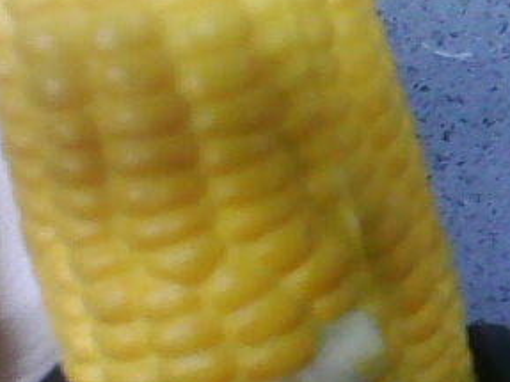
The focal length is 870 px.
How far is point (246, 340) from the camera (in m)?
0.082
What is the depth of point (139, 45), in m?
0.076
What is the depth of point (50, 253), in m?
0.085
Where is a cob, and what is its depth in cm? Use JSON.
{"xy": [242, 254], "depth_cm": 8.1}
